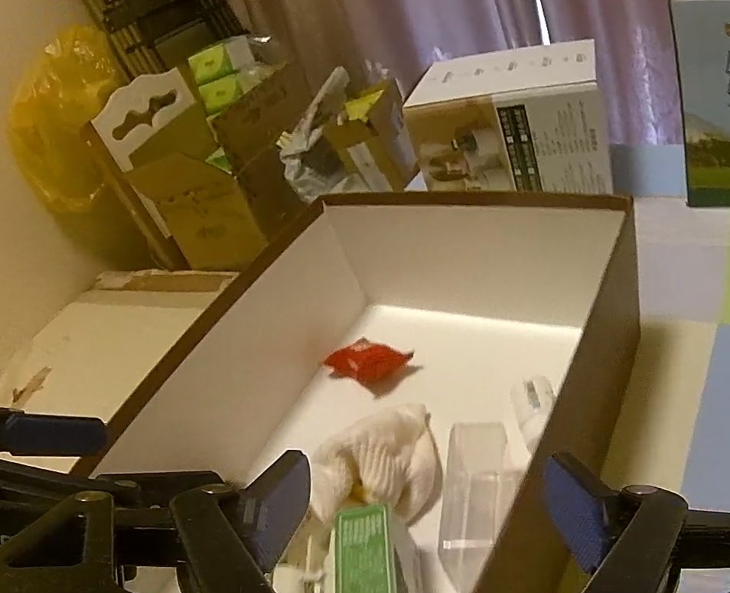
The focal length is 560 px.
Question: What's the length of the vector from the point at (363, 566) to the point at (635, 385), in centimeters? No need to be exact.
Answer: 22cm.

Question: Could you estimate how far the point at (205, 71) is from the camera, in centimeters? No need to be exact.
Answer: 133cm.

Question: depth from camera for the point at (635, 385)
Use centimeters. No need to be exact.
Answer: 35cm.

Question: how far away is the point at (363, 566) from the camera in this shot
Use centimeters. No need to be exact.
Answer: 26cm.

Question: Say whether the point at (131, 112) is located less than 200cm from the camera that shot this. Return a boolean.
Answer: True

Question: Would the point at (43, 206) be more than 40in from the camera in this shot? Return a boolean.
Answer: True

